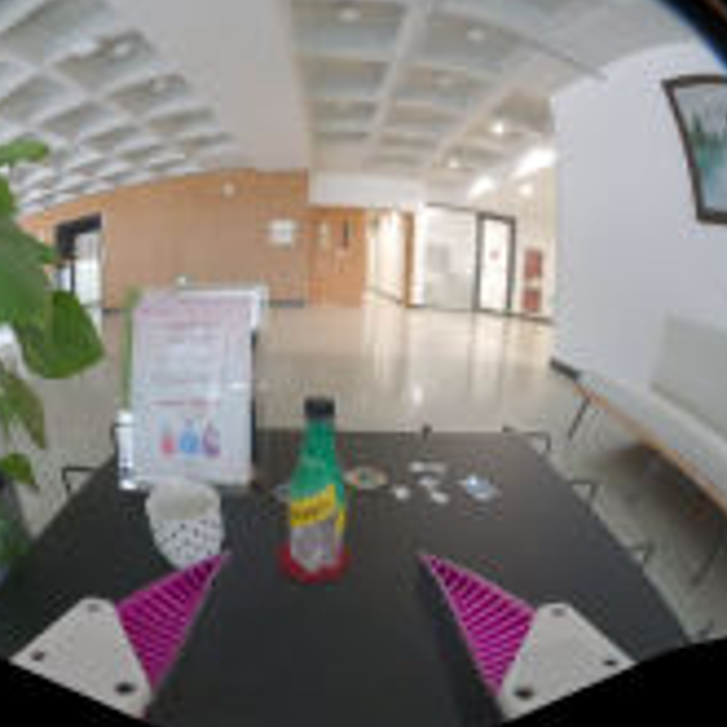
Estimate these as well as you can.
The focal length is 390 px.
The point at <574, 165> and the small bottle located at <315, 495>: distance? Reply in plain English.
approx 12.6 feet
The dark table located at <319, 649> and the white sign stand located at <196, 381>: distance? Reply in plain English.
approx 1.4 feet
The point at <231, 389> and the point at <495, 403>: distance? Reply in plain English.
approx 7.4 feet
